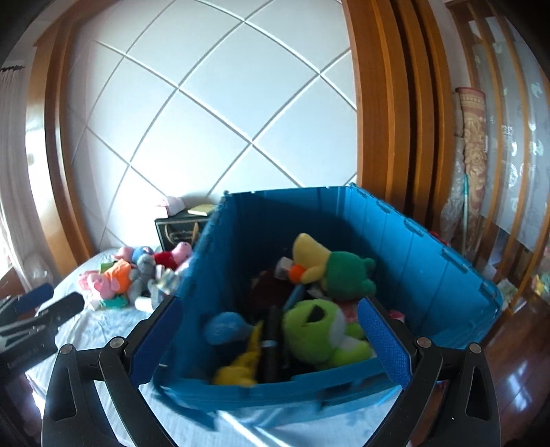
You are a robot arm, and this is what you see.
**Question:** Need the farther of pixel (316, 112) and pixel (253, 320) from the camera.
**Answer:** Pixel (316, 112)

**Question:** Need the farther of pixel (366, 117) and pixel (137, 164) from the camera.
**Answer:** Pixel (137, 164)

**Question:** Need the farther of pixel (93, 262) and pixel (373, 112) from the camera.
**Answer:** Pixel (93, 262)

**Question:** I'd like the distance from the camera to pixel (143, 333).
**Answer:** About 71 millimeters

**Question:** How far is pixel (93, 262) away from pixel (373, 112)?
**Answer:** About 1500 millimeters

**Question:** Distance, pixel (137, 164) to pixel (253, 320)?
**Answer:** About 891 millimeters

